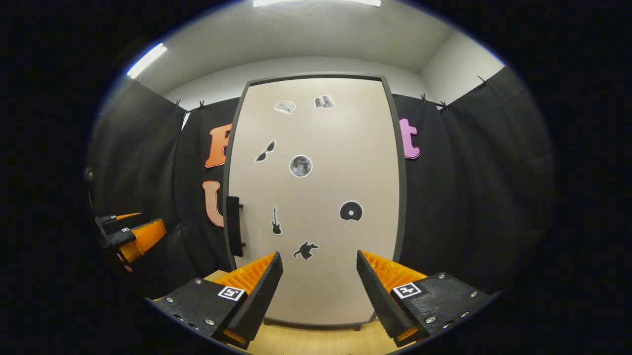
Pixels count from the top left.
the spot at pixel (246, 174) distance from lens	13.7 in.
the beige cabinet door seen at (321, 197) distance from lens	12.8 in.
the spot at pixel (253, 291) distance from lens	3.0 in.
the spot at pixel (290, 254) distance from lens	12.6 in.
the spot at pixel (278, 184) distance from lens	13.3 in.
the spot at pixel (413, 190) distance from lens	33.0 in.
